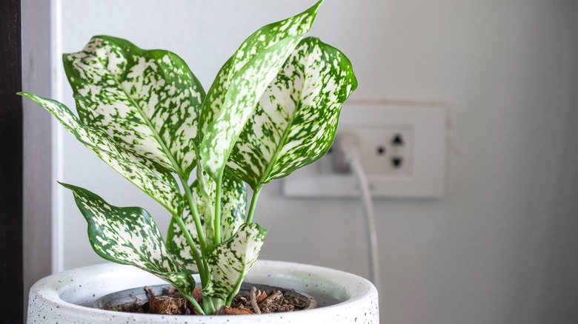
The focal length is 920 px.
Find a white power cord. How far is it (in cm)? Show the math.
Position in the image: (355, 166)
Endpoints: (343, 133), (380, 290)
Size in the image = √((380 − 343)² + (290 − 133)²) = 161 px
Actual size ≈ 11.5 cm
Depth = focal length × actual size ÷ size in the image = 920 × 11.5 ÷ 161 = 65.7 cm
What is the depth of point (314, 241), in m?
0.688
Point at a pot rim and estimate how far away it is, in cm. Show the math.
Position in the image: (263, 268)
Endpoints: (32, 289), (373, 286)
Size in the image = √((373 − 32)² + (289 − 286)²) = 341 px
Actual size ≈ 17.9 cm
Depth = focal length × actual size ÷ size in the image = 920 × 17.9 ÷ 341 = 48.3 cm
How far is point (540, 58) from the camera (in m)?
0.681
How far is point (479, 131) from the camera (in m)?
0.682
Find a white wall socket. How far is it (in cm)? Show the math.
Position in the image: (383, 153)
Endpoints: (282, 187), (445, 132)
Size in the image = √((445 − 282)² + (187 − 132)²) = 172 px
Actual size ≈ 12.6 cm
Depth = focal length × actual size ÷ size in the image = 920 × 12.6 ÷ 172 = 67.4 cm
